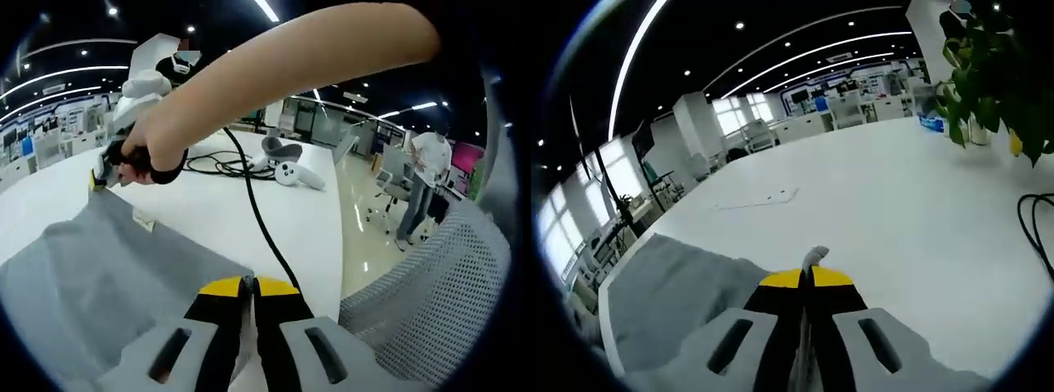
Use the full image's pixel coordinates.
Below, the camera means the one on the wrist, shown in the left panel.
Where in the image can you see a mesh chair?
(441,287)

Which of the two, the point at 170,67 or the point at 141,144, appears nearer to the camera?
the point at 141,144

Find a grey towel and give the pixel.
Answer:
(107,277)

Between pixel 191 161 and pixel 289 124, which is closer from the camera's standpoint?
pixel 191 161

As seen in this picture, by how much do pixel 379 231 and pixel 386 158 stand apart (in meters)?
0.97

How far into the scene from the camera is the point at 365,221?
205.0 cm

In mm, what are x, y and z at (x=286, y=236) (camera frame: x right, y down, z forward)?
(44, 59, 262)

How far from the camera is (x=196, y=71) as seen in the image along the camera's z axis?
4.369ft

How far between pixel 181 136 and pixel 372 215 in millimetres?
2807

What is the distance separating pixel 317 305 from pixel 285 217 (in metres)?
0.18

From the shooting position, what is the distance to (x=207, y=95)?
8.5cm

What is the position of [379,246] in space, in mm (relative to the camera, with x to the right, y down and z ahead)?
(1430, 563, 1605)

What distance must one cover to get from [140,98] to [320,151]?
49.64 inches

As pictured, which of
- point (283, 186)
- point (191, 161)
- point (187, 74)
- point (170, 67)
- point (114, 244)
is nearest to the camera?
point (114, 244)

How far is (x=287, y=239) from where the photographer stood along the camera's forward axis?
0.26 metres

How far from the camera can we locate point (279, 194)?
40.2cm

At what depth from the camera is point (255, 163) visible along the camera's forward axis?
491 mm

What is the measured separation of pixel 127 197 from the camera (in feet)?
0.94

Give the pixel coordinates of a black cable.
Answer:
(257,216)

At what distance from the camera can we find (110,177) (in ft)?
0.51

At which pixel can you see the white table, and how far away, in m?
(245,237), 0.249 m

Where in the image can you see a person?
(425, 172)
